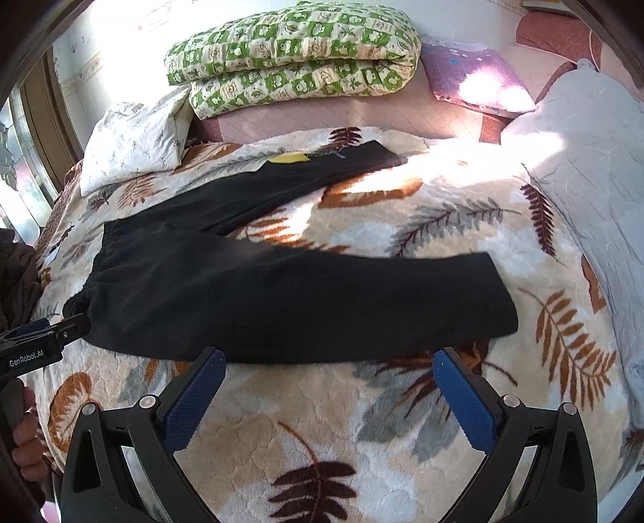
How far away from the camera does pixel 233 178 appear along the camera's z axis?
1.151 ft

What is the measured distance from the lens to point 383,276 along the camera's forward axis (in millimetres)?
221

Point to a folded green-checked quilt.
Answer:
(294, 52)

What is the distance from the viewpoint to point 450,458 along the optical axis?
0.125m

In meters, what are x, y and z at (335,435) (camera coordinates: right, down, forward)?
(0.005, 0.112, 0.149)

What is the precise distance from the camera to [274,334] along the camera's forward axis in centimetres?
19.7

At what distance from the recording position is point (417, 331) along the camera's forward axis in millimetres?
186

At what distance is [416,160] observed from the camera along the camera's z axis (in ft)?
1.253

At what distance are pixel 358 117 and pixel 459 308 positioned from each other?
0.450 m

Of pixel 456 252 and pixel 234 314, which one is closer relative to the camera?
pixel 234 314

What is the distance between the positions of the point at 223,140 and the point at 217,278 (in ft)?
1.464

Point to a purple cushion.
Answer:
(475, 77)

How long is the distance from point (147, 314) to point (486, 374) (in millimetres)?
329

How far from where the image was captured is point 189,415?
70mm

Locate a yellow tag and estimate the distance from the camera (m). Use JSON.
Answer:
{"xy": [289, 158], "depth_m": 0.366}

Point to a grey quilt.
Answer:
(592, 173)

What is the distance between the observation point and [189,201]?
32.2 centimetres

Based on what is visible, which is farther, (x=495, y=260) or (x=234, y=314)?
(x=495, y=260)

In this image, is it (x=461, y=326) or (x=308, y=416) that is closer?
(x=308, y=416)

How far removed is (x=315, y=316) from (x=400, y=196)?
20.7cm

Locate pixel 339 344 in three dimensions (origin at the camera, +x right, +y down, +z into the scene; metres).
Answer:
(0.009, 0.053, 0.189)
